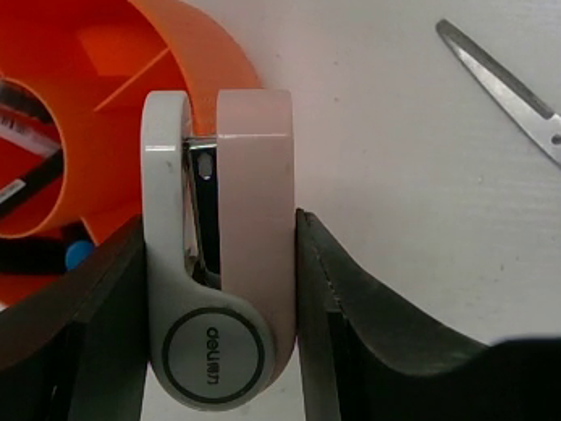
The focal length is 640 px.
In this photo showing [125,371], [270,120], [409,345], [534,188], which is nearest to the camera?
[409,345]

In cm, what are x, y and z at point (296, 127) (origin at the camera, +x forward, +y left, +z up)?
(32.0, -0.8, 4.2)

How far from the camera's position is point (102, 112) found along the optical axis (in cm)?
23.9

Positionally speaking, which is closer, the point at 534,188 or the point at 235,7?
the point at 534,188

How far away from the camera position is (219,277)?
5.19 inches

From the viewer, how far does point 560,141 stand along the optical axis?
0.919 feet

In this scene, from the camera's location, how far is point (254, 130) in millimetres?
128

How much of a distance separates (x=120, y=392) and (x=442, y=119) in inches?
8.97

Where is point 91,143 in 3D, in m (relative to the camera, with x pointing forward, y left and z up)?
(0.232, 0.070, 0.025)

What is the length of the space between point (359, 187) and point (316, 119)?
0.130ft

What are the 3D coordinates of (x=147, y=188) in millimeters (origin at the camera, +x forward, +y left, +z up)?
(125, 26, 4)

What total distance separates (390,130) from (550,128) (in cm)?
7.0

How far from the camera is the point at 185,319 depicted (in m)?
0.127

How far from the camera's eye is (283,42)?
0.315 m

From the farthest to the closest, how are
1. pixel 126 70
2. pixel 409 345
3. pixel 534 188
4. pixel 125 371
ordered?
pixel 126 70, pixel 534 188, pixel 125 371, pixel 409 345

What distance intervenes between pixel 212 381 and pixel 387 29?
21.4 cm

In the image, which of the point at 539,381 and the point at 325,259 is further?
the point at 325,259

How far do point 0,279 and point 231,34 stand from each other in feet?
0.533

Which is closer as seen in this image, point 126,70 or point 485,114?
point 485,114

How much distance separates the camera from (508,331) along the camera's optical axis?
0.997 ft

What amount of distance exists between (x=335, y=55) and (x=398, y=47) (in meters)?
0.030

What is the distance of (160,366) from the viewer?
12.9cm

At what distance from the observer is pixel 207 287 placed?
0.128 meters
